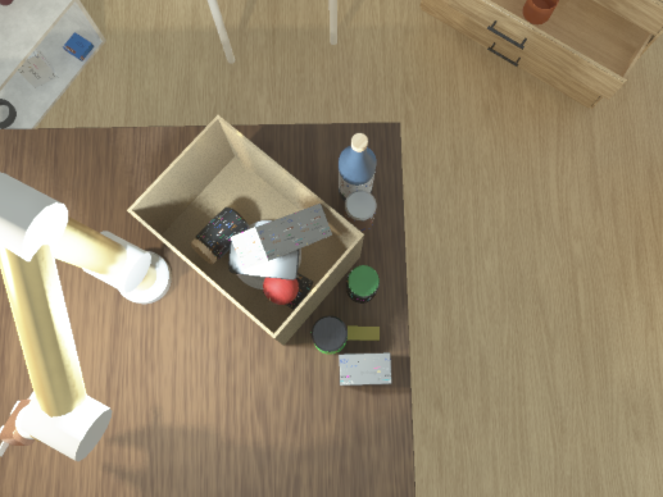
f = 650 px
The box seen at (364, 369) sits 1.32 m from the camera.
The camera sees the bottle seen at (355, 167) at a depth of 1.27 m.
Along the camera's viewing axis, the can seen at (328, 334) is 1.31 m out.
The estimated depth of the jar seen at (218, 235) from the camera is 1.37 m.
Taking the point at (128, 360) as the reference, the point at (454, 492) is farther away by 0.63 m.
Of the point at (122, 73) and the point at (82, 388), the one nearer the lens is the point at (82, 388).
